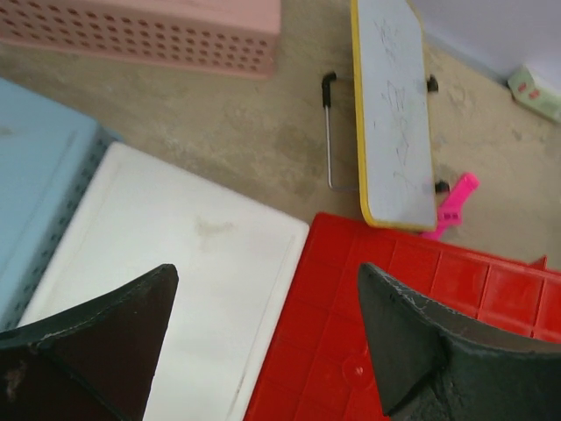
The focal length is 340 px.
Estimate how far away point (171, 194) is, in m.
0.29
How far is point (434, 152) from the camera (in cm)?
49.4
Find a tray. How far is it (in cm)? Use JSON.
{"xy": [358, 372], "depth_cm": 29.7}
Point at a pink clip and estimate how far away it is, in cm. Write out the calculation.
Location: (451, 206)
Edge pixels: (443, 202), (461, 214)
Size in the image = sqrt((461 - 443)^2 + (214 - 202)^2) = 22 px
True size: about 3.0 cm
Depth = focal length * true size / size in the image = 340 * 3.0 / 22 = 46.4 cm
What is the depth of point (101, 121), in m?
0.36
